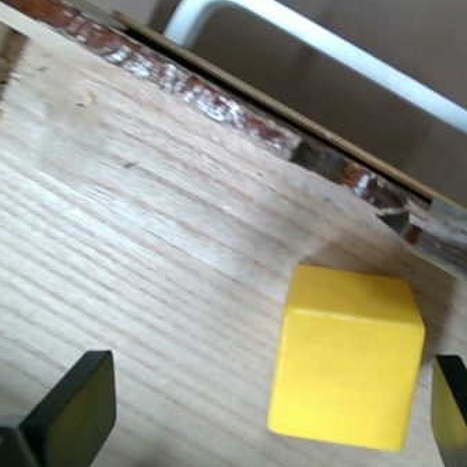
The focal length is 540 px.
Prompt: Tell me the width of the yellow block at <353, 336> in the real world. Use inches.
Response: I'd estimate 1.9in.

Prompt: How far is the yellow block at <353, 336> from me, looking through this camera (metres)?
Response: Approximately 0.186m.

